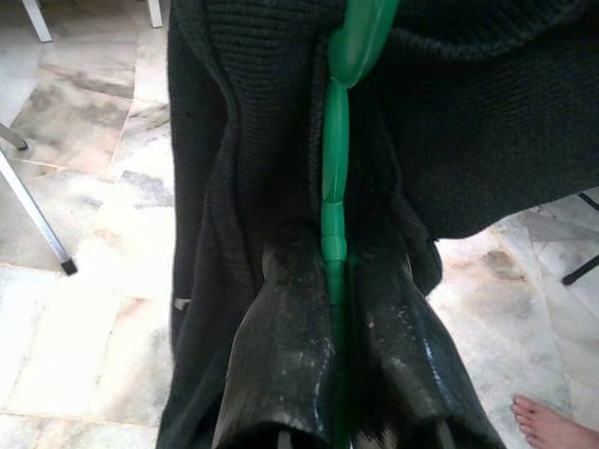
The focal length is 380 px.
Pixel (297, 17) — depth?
0.060 metres
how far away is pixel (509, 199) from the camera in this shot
0.095 metres
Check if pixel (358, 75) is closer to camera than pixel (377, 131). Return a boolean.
true
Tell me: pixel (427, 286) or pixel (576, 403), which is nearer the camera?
pixel (427, 286)
